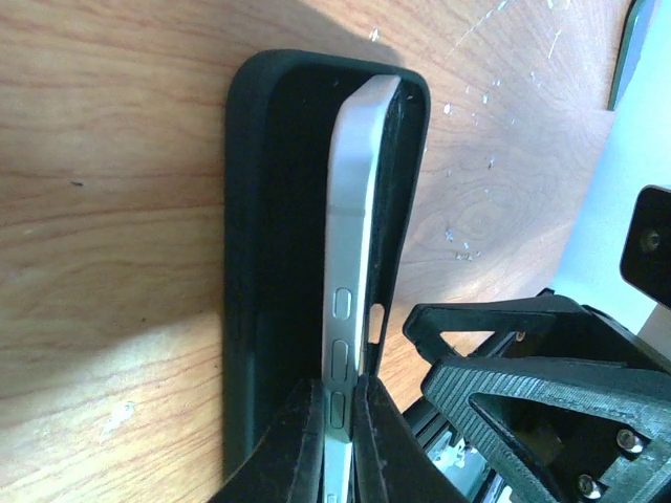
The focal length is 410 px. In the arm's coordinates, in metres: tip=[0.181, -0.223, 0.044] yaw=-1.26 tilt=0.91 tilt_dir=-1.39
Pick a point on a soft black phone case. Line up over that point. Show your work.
Soft black phone case: at (262, 210)
Going straight down, the gripper lands at: (251, 346)
Error right in the image ≈ 0.009 m
Error up in the image ≈ 0.037 m
Image right, in the arm's axes = (cos(yaw), sin(yaw)) = (cos(-1.26), sin(-1.26)) = (0.306, -0.952)
Image up, in the arm's axes = (-sin(yaw), cos(yaw)) = (0.952, 0.306)
Move = error right × image right + error up × image up = 0.009 × (0.306, -0.952) + 0.037 × (0.952, 0.306) = (0.038, 0.003) m
New position = tip + move = (0.181, -0.223) + (0.038, 0.003) = (0.219, -0.220) m
Length of the move = √(0.038² + 0.003²) = 0.038 m
Lined up before moving (within 0.02 m)? 0.038 ≥ 0.02, so no
